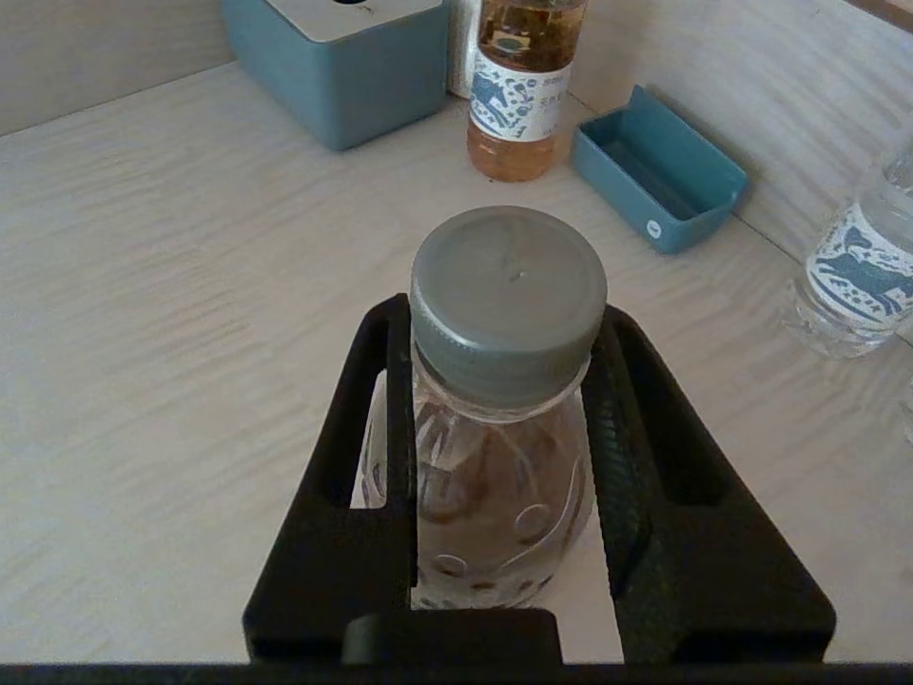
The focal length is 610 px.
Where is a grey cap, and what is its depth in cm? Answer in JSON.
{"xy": [510, 286], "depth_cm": 11.0}
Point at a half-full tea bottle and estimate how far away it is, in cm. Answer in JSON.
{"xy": [517, 148], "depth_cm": 41.9}
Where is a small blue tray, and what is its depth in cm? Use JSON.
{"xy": [670, 182], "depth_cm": 43.1}
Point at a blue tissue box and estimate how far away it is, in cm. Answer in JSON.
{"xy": [344, 58], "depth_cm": 40.1}
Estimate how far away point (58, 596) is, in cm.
27.7
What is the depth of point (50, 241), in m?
0.400
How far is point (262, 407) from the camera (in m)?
0.336
